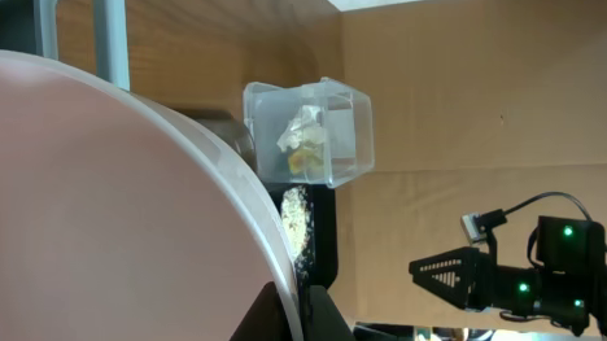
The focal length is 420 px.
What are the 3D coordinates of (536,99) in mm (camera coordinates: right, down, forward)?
(523, -161, 945)

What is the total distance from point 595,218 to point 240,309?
3.493 ft

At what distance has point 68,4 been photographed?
26.9 centimetres

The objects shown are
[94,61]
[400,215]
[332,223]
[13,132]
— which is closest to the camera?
[13,132]

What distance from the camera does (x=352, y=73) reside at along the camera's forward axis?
3.449 feet

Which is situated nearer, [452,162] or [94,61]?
[94,61]

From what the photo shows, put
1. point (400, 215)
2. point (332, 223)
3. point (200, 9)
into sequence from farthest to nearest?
1. point (400, 215)
2. point (332, 223)
3. point (200, 9)

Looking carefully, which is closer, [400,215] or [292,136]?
[292,136]

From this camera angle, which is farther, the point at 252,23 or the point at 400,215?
the point at 400,215

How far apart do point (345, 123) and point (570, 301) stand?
0.44 meters

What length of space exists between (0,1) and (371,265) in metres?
1.03

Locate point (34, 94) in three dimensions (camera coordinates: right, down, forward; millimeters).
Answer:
(-72, -21, 110)

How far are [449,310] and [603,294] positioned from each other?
0.62m

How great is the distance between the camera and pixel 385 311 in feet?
3.68

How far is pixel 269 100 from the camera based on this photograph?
52.7cm

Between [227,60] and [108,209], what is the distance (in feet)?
1.23

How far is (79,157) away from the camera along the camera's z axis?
0.12 metres

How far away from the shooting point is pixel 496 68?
3.143 feet

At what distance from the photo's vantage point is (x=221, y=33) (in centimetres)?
46.4

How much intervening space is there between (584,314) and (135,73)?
1.789 ft

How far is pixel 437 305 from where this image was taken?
1076mm

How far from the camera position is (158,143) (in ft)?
0.39

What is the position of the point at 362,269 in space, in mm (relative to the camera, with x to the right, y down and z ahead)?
(155, 259, 1124)
